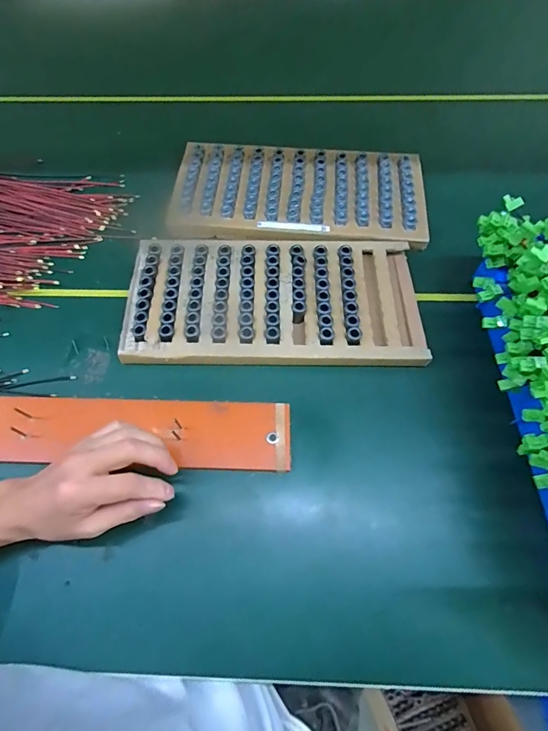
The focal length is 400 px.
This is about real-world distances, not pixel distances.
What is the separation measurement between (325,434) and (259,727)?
0.900ft

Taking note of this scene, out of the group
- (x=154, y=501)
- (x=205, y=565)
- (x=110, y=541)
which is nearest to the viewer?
(x=154, y=501)

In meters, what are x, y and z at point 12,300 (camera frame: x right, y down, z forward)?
(-0.351, -0.090, 0.505)

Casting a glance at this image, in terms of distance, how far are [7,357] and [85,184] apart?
30.6 cm

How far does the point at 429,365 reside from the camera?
0.488 meters

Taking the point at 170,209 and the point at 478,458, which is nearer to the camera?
the point at 478,458

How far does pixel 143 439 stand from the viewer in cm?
36.5

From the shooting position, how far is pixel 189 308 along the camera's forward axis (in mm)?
476

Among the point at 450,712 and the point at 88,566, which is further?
the point at 450,712

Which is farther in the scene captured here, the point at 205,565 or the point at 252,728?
the point at 205,565

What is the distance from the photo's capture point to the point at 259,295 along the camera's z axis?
1.598 feet

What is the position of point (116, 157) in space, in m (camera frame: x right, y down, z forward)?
(-0.326, -0.431, 0.767)

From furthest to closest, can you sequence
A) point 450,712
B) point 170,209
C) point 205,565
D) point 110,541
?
1. point 450,712
2. point 170,209
3. point 205,565
4. point 110,541

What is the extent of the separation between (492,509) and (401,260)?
31.3 centimetres

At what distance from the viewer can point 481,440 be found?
454 millimetres

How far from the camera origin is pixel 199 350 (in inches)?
18.12

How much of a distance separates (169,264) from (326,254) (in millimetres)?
205

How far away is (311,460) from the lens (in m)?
0.482

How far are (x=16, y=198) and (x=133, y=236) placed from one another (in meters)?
0.197

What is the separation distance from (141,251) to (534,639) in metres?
0.576

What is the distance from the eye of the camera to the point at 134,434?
365mm

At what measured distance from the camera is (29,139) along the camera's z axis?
29.04 inches

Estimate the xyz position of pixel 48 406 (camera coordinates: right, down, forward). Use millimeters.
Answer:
(-258, 43, 441)
